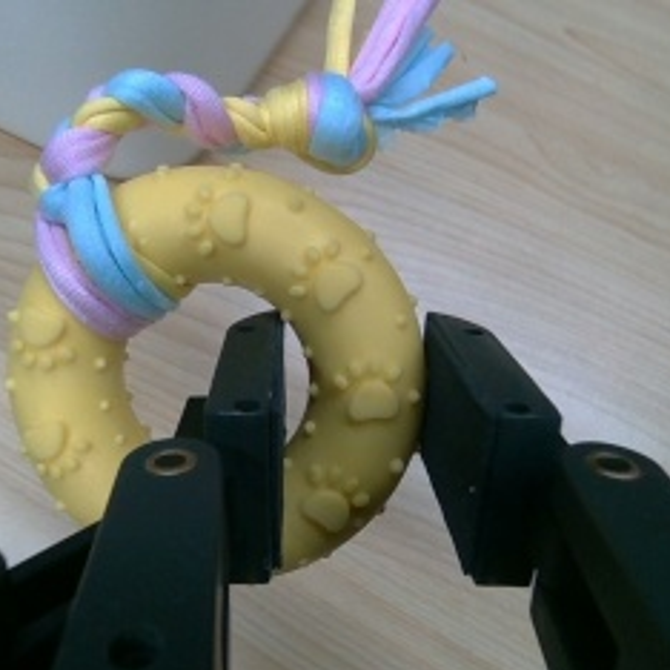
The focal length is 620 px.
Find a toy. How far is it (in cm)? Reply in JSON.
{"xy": [196, 224], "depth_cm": 9.1}
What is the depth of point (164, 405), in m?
0.22
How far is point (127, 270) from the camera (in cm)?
9.0
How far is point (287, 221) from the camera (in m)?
0.09
